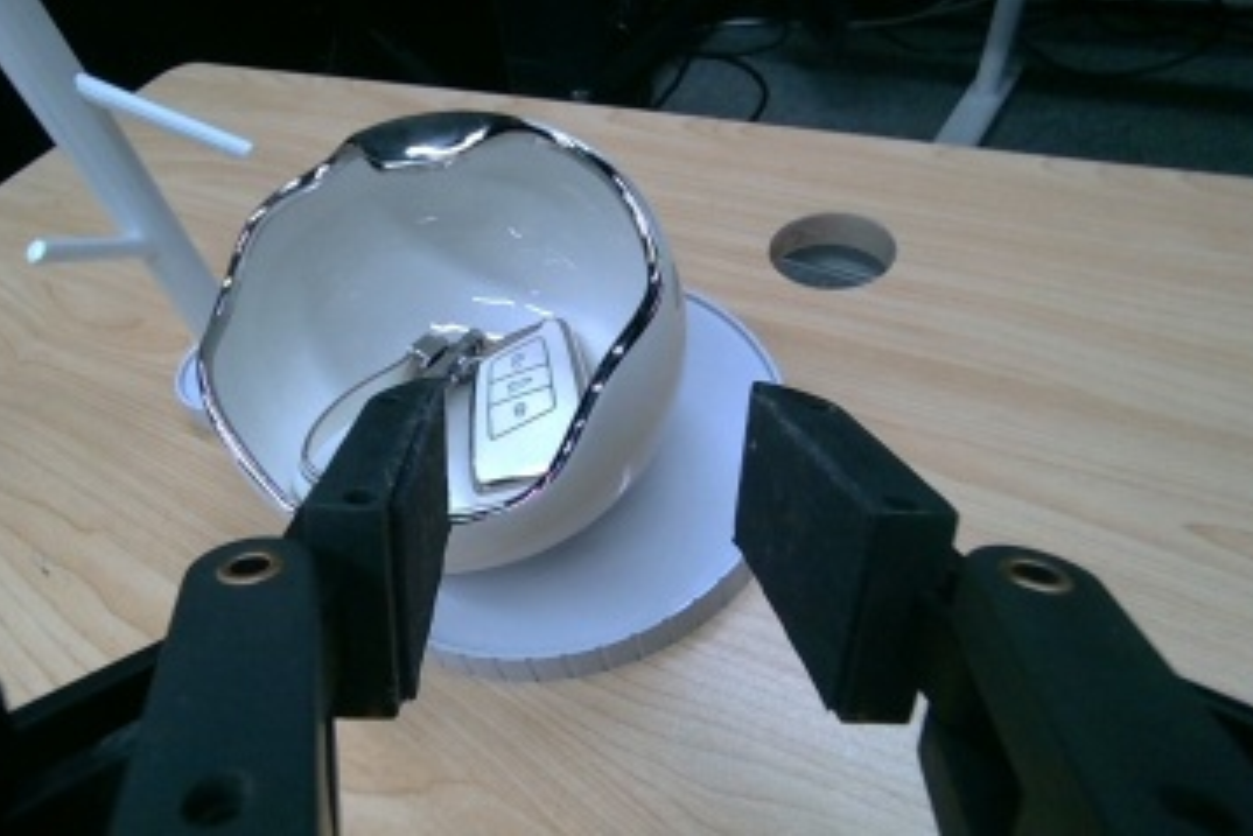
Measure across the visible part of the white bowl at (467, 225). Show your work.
Physical size: about 13.6 cm
Edges: (235, 250), (668, 412)
Apparent size = sqrt((668 - 235)^2 + (412 - 250)^2) = 462 px
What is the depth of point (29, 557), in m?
0.30
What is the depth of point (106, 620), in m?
0.27
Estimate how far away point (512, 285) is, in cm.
26.7
